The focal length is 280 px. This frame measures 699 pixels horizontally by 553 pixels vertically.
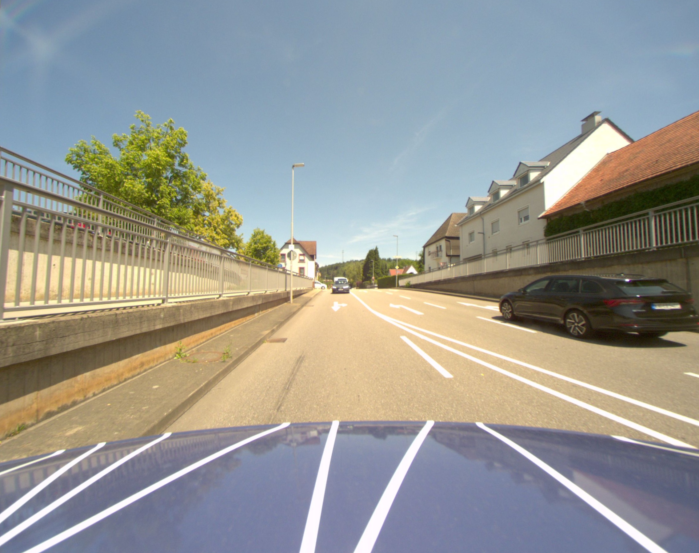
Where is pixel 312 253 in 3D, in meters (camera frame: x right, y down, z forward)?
(-8.23, -4.95, 60.19)

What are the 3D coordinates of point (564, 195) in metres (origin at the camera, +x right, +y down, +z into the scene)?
(16.40, -6.14, 22.48)

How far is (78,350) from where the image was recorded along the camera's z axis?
2.93 metres

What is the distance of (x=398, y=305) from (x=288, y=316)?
6.96 metres

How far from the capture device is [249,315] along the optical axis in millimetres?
9201

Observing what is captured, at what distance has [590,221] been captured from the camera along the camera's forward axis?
18570 millimetres

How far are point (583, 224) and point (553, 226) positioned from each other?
7.59ft

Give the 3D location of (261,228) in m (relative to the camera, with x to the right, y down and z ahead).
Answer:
(-13.22, -7.02, 40.88)

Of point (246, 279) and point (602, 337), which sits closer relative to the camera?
point (602, 337)

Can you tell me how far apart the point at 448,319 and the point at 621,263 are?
5.86 meters

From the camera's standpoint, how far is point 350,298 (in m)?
21.7

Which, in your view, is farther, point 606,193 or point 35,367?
point 606,193

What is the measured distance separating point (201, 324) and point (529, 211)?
26.7 m

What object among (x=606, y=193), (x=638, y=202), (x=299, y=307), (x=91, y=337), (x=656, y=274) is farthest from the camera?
(x=606, y=193)

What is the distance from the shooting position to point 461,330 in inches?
336

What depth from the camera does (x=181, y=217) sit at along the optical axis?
1763 centimetres

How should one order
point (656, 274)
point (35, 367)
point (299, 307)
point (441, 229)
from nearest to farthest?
point (35, 367) < point (656, 274) < point (299, 307) < point (441, 229)

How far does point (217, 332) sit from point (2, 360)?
4544 mm

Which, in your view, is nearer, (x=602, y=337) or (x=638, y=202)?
(x=602, y=337)

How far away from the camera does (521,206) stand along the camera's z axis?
989 inches

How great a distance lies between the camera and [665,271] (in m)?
8.69

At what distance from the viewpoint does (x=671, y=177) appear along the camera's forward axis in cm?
1445

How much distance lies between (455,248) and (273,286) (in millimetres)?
31948
